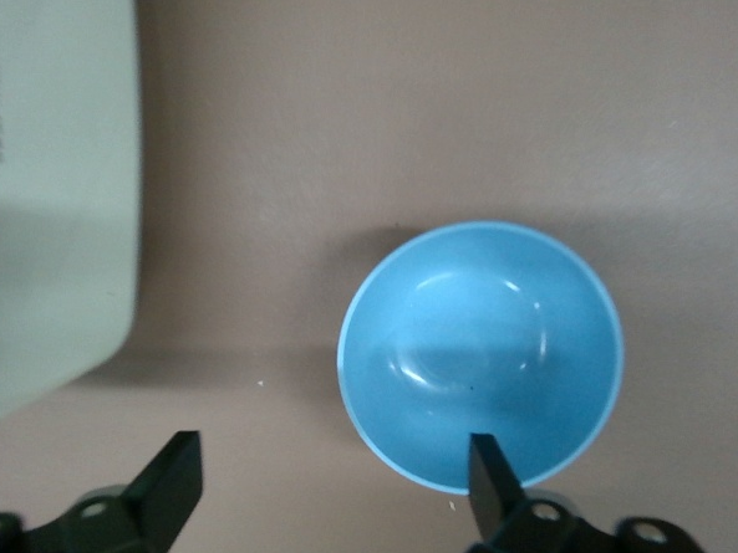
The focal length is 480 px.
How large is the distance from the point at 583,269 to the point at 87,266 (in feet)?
0.73

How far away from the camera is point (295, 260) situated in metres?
0.27

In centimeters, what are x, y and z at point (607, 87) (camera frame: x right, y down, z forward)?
(12.9, -10.2, 26.1)

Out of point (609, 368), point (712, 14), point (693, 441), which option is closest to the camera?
point (609, 368)

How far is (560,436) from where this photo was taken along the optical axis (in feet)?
0.79

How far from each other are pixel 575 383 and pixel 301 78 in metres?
0.22

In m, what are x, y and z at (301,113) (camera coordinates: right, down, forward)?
(-0.037, -0.089, 0.263)

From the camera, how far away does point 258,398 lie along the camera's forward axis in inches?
11.11

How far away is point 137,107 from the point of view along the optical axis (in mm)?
235

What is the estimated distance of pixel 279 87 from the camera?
262 mm

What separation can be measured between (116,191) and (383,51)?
15.4 cm

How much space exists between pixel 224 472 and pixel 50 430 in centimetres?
10.8

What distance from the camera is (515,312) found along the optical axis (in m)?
0.26

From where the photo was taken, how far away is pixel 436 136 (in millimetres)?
264

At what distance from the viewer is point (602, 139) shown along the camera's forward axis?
264 mm

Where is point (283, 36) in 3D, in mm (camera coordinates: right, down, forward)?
(-46, -129, 259)

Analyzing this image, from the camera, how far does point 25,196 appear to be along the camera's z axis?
16.6 cm

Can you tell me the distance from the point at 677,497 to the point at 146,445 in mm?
321

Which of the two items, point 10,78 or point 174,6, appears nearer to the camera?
point 10,78

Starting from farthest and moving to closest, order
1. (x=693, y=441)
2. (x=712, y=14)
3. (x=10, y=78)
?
(x=693, y=441)
(x=712, y=14)
(x=10, y=78)

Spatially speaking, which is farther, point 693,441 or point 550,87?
point 693,441

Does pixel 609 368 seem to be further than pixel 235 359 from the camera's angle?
No

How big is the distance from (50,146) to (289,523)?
0.24 meters
